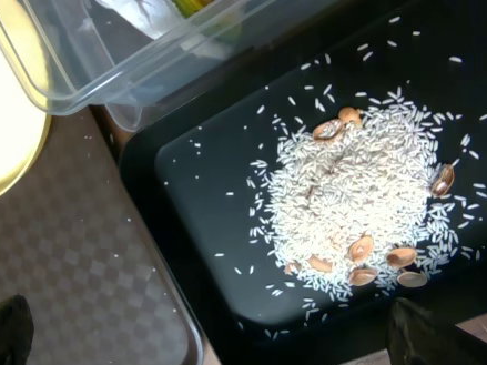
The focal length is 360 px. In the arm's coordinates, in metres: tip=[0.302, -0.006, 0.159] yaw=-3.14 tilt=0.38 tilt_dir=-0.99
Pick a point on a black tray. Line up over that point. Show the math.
Black tray: pixel (477, 31)
Where the gripper would land: (255, 221)
Gap right in the picture ≈ 0.129 m
Gap up in the picture ≈ 0.121 m
Picture right, in the arm's axes = (cos(yaw), sin(yaw)) = (cos(-3.14), sin(-3.14)) = (-1.000, -0.002)
Picture up, in the arm's axes = (-sin(yaw), cos(yaw)) = (0.002, -1.000)
Move = gap right * picture right + gap up * picture up = 0.129 * (-1.000, -0.002) + 0.121 * (0.002, -1.000) = (-0.129, -0.121) m
New position = tip + move = (0.302, -0.006) + (-0.129, -0.121) = (0.173, -0.127) m
Length of the move = sqrt((-0.129)^2 + (-0.121)^2) = 0.177 m
Lined up already (within 0.02 m)? 0.177 >= 0.02, so no
